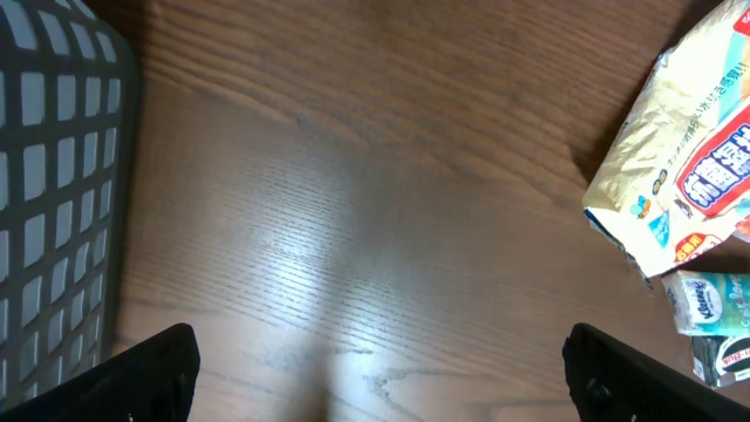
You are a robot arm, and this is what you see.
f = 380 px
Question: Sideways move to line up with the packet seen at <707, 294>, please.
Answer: Measured sideways from the fingers, the position of the packet seen at <707, 294> is 0.276 meters right.

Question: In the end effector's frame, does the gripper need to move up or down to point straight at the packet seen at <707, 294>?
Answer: To aim directly at the packet seen at <707, 294>, the end effector must shift, in its own frame, down.

